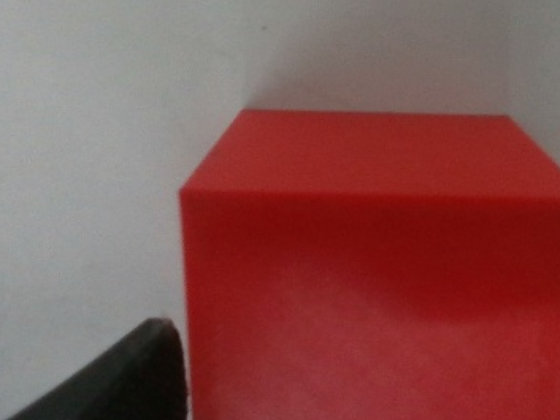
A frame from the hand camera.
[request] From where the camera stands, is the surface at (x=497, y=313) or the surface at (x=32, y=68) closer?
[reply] The surface at (x=497, y=313).
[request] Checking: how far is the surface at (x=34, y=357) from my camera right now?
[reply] ~15 cm.
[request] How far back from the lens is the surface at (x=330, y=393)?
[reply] ~10 cm.
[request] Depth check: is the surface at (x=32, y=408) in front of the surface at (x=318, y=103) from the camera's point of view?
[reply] Yes.
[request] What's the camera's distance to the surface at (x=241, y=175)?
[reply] ~10 cm.
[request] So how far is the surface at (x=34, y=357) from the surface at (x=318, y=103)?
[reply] ~8 cm.
